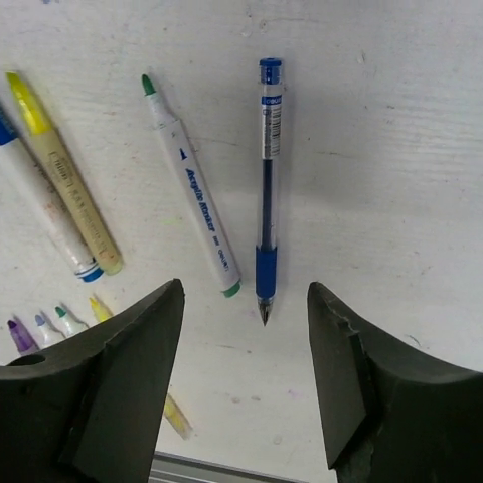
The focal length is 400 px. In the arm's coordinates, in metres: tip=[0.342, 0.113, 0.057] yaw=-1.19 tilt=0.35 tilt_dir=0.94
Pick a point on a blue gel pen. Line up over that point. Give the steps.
Blue gel pen: pixel (266, 191)
Spot straight below the gripper: (266, 229)
Gap right in the picture ≈ 0.000 m
Gap up in the picture ≈ 0.018 m
Picture right, in the arm's axes = (cos(yaw), sin(yaw)) = (cos(-1.19), sin(-1.19)) = (0.372, -0.928)
Picture up, in the arm's axes = (-sin(yaw), cos(yaw)) = (0.928, 0.372)
Move = gap right × picture right + gap up × picture up = 0.000 × (0.372, -0.928) + 0.018 × (0.928, 0.372) = (0.017, 0.007) m
New position = tip + move = (0.342, 0.113) + (0.017, 0.007) = (0.359, 0.120) m
Length of the move = √(0.017² + 0.007²) = 0.018 m
Lined up to begin with (within 0.02 m)? 0.018 < 0.02, so yes
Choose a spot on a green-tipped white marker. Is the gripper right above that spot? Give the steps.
Green-tipped white marker: pixel (190, 186)
Spot straight below the gripper: (266, 229)
Gap right in the picture ≈ -0.034 m
Gap up in the picture ≈ 0.021 m
Picture right, in the arm's axes = (cos(yaw), sin(yaw)) = (cos(-1.19), sin(-1.19)) = (0.372, -0.928)
Picture up, in the arm's axes = (-sin(yaw), cos(yaw)) = (0.928, 0.372)
Move = gap right × picture right + gap up × picture up = -0.034 × (0.372, -0.928) + 0.021 × (0.928, 0.372) = (0.007, 0.039) m
New position = tip + move = (0.342, 0.113) + (0.007, 0.039) = (0.349, 0.152) m
Length of the move = √(0.007² + 0.039²) = 0.040 m
Lined up (within 0.02 m)? 0.040 ≥ 0.02, so no
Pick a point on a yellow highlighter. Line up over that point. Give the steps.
Yellow highlighter: pixel (63, 171)
Spot straight below the gripper: (266, 229)
Gap right in the picture ≈ -0.097 m
Gap up in the picture ≈ 0.022 m
Picture right, in the arm's axes = (cos(yaw), sin(yaw)) = (cos(-1.19), sin(-1.19)) = (0.372, -0.928)
Picture up, in the arm's axes = (-sin(yaw), cos(yaw)) = (0.928, 0.372)
Move = gap right × picture right + gap up × picture up = -0.097 × (0.372, -0.928) + 0.022 × (0.928, 0.372) = (-0.016, 0.098) m
New position = tip + move = (0.342, 0.113) + (-0.016, 0.098) = (0.326, 0.211) m
Length of the move = √((-0.016)² + 0.098²) = 0.099 m
Lined up to begin with (within 0.02 m)? 0.099 ≥ 0.02, so no
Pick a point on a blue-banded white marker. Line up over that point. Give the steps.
Blue-banded white marker: pixel (14, 166)
Spot straight below the gripper: (266, 229)
Gap right in the picture ≈ -0.120 m
Gap up in the picture ≈ 0.024 m
Picture right, in the arm's axes = (cos(yaw), sin(yaw)) = (cos(-1.19), sin(-1.19)) = (0.372, -0.928)
Picture up, in the arm's axes = (-sin(yaw), cos(yaw)) = (0.928, 0.372)
Move = gap right × picture right + gap up × picture up = -0.120 × (0.372, -0.928) + 0.024 × (0.928, 0.372) = (-0.022, 0.120) m
New position = tip + move = (0.342, 0.113) + (-0.022, 0.120) = (0.320, 0.233) m
Length of the move = √((-0.022)² + 0.120²) = 0.122 m
Lined up to begin with (within 0.02 m)? 0.122 ≥ 0.02, so no
